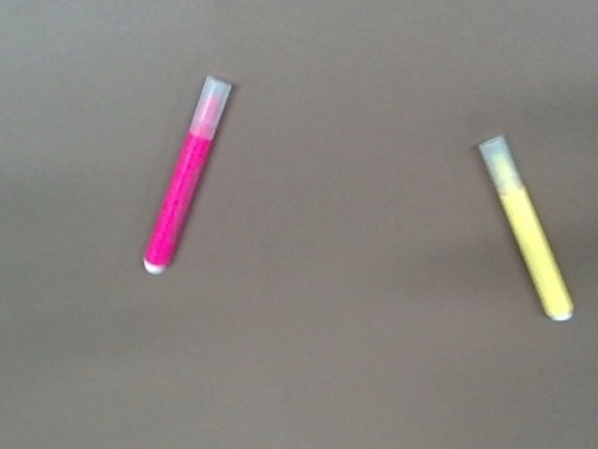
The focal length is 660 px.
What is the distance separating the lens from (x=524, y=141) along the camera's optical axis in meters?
0.40

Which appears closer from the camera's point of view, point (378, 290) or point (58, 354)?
point (378, 290)

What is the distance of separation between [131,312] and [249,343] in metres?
0.08

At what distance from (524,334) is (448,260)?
0.08 metres

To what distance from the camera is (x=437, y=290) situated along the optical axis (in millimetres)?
435

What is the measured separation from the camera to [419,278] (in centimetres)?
43.4

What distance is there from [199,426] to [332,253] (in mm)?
169

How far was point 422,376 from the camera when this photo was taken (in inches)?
17.95

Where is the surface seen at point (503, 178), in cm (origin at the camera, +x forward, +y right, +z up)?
(40.5, 12.9, 2.9)

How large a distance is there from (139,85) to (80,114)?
43mm

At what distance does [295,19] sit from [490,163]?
0.15 m

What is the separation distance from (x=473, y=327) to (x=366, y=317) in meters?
0.07

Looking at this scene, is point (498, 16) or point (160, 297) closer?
point (498, 16)

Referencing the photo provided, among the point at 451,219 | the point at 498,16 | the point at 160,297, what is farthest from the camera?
the point at 160,297

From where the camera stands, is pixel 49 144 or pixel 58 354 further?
pixel 58 354

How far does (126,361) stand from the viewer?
18.56 inches

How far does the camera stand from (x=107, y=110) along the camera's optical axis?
16.44 inches

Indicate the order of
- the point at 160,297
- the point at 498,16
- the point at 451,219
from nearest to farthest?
1. the point at 498,16
2. the point at 451,219
3. the point at 160,297

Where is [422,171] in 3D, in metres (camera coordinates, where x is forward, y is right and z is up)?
(0.412, 0.078, 0.033)

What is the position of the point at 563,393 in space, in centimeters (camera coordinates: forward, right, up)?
(45.1, 18.9, -12.1)

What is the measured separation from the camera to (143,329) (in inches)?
18.20

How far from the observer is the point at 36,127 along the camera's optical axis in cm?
42.5

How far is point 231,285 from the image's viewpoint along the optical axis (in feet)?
1.47
